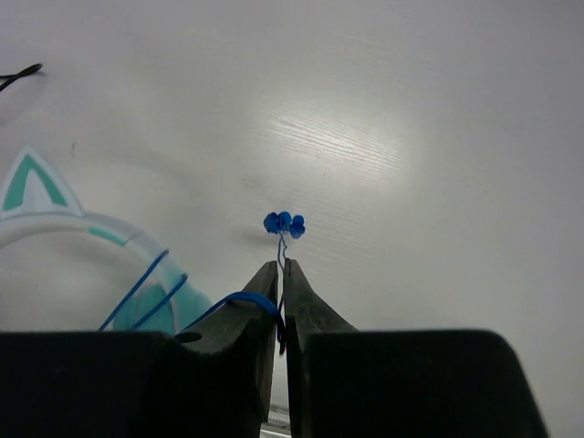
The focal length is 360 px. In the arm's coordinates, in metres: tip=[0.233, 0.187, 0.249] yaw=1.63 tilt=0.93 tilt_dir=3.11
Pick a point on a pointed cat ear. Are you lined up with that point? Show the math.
Pointed cat ear: pixel (35, 189)
Going straight down, the gripper lands at: (262, 252)
Error right in the image: about -0.139 m
Error up in the image: about 0.042 m
Image right, in the arm's axes = (cos(yaw), sin(yaw)) = (cos(1.63), sin(1.63)) = (-0.059, 0.998)
Image up, in the arm's axes = (-sin(yaw), cos(yaw)) = (-0.998, -0.059)
Move = error right * image right + error up * image up = -0.139 * (-0.059, 0.998) + 0.042 * (-0.998, -0.059) = (-0.034, -0.141) m
Target = tip + move = (0.233, 0.187) + (-0.034, -0.141) = (0.199, 0.046) m
Distance to move = sqrt((-0.034)^2 + (-0.141)^2) = 0.145 m
Lined up (within 0.02 m)? 0.145 >= 0.02, so no
